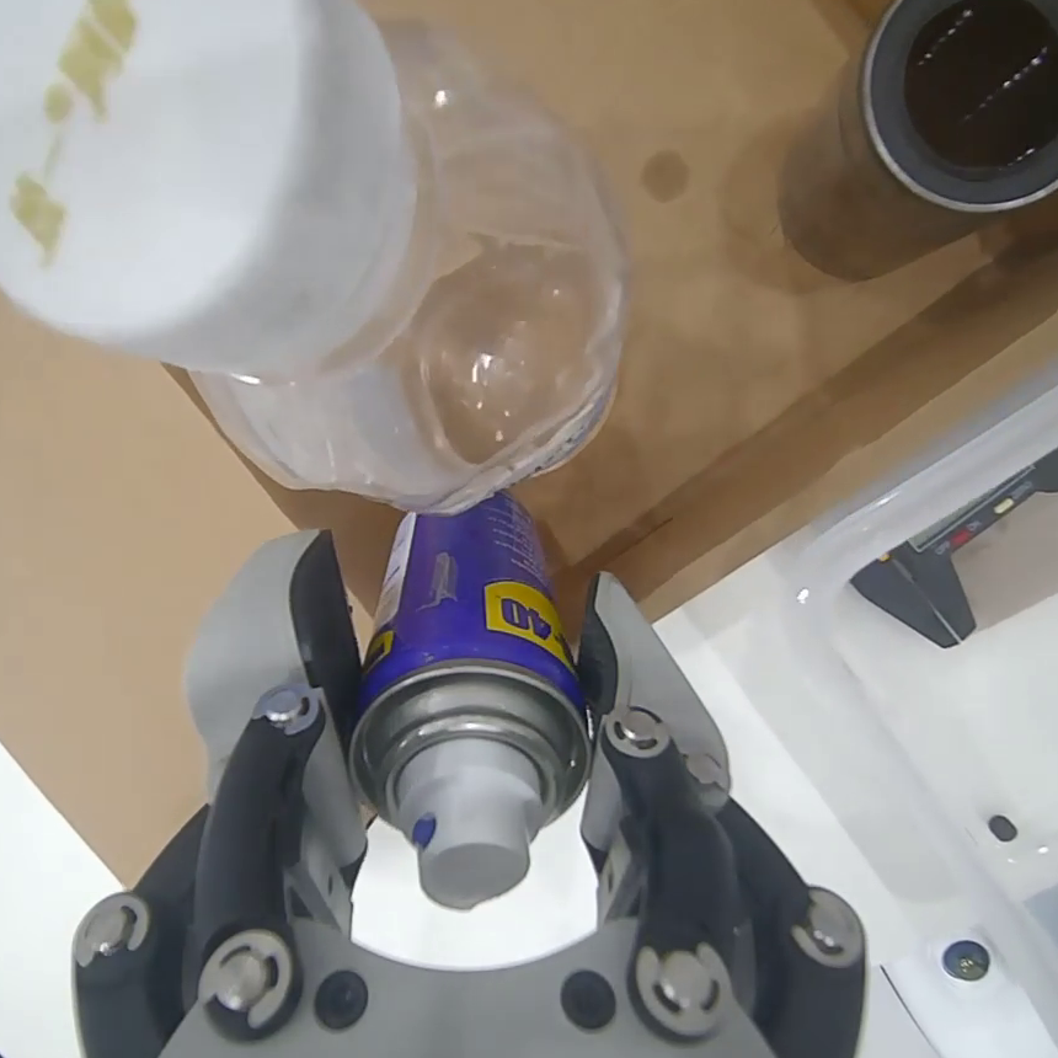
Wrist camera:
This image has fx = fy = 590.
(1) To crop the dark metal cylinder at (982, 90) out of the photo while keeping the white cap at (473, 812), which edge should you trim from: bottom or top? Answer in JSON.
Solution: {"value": "top"}
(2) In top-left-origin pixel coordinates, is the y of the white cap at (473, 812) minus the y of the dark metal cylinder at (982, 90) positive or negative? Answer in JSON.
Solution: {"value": "positive"}
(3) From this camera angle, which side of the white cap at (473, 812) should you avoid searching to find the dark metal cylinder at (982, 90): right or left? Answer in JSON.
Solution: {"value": "left"}
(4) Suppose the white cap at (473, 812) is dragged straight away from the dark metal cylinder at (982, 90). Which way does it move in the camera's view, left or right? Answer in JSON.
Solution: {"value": "left"}
